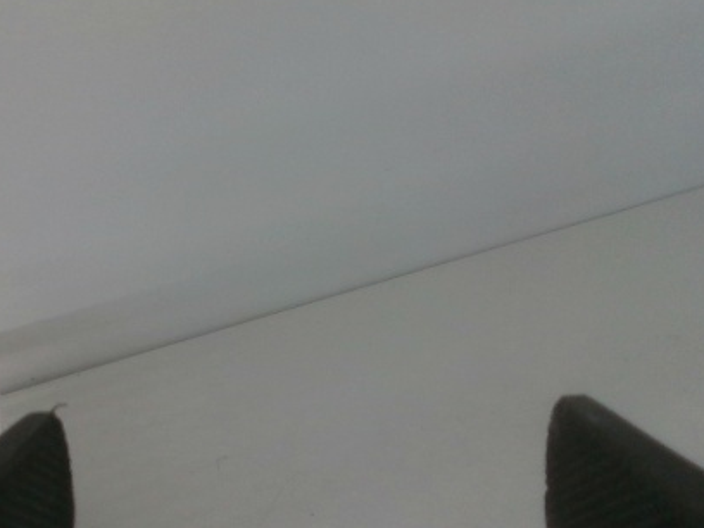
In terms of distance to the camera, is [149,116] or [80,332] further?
[80,332]

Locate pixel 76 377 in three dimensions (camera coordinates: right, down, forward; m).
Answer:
(-0.217, 0.090, 0.603)

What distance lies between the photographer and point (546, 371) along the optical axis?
58.6 centimetres

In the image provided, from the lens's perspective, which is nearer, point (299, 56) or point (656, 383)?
point (299, 56)

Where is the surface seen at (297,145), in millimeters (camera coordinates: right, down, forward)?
(-38, -82, 543)

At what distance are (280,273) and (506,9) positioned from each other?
0.252m

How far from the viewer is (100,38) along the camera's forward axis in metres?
0.442

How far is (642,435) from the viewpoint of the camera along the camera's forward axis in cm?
10.4

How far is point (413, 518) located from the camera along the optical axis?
0.503 metres

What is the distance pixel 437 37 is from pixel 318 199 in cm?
14.2

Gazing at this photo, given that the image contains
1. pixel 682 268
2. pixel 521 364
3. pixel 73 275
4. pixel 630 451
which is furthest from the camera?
pixel 682 268

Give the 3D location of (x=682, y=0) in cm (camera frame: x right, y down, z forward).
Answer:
(23.4, -18.8, 58.1)

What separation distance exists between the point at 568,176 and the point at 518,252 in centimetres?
7.5

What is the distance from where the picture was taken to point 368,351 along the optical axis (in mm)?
610

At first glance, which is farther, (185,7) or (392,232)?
(392,232)

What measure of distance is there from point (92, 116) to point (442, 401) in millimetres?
311

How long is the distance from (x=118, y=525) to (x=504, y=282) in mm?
354

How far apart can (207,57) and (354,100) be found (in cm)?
10.9

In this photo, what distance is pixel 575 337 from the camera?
60.9 cm

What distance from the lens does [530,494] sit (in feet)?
1.680

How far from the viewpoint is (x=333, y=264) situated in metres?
0.633

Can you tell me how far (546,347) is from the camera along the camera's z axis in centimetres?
60.2

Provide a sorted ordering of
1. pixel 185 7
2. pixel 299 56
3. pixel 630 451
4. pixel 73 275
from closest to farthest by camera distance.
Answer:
pixel 630 451 → pixel 185 7 → pixel 299 56 → pixel 73 275
